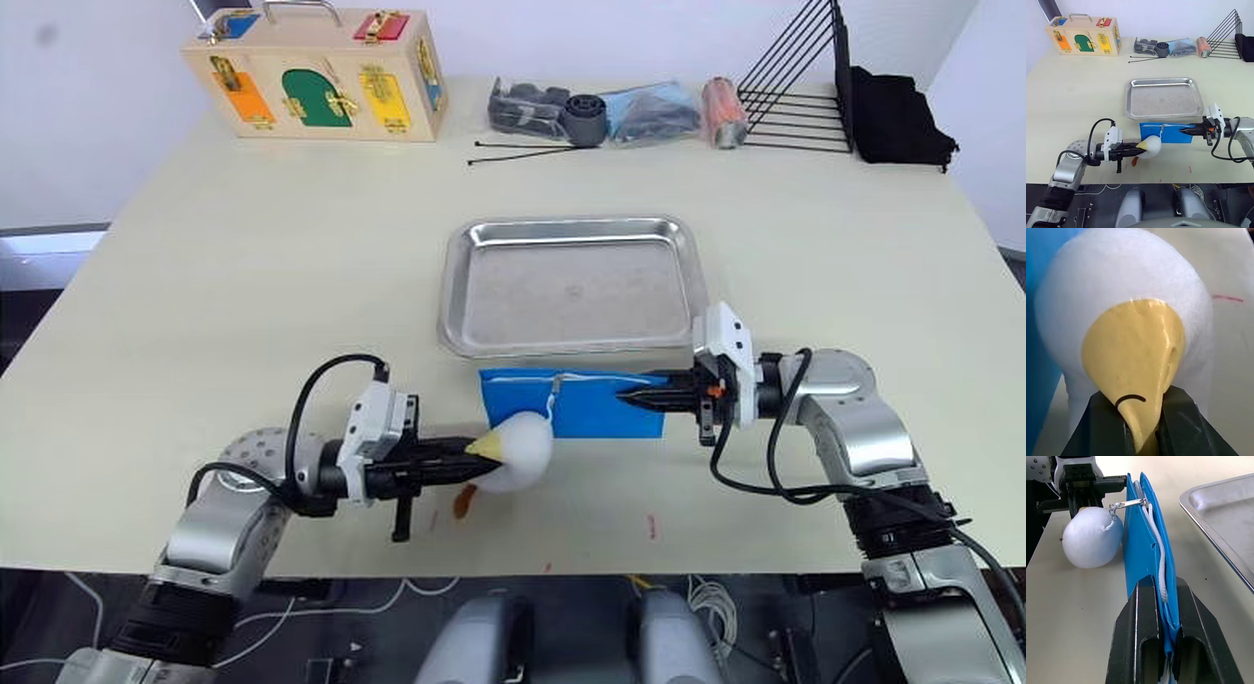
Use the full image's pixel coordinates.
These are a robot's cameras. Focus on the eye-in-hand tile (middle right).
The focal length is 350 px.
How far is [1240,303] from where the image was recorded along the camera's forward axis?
9.01 inches

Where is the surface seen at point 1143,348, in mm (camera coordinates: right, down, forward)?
(1, 1, 74)

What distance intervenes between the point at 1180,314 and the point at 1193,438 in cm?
3.2

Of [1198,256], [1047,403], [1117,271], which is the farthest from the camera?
[1198,256]

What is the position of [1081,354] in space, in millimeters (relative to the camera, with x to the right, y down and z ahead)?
(-14, 3, 82)

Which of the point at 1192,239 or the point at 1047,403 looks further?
the point at 1192,239

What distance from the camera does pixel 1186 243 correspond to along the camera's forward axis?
29.7 cm

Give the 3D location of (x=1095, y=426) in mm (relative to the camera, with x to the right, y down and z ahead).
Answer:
(-9, 16, 67)

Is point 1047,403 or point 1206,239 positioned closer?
point 1047,403

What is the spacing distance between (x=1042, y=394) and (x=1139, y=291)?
0.059 m

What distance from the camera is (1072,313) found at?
8.6cm

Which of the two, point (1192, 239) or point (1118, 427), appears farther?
point (1192, 239)

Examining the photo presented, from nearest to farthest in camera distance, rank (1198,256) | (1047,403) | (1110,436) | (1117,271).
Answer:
(1110,436)
(1117,271)
(1047,403)
(1198,256)

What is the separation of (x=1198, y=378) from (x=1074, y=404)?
0.128 feet

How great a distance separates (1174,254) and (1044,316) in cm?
4.1

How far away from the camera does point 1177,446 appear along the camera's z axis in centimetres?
6.3

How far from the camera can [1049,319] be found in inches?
3.61

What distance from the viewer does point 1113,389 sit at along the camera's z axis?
0.237 feet

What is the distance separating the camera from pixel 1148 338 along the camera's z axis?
0.245ft

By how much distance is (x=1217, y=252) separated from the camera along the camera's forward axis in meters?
0.292

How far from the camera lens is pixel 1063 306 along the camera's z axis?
0.291 ft
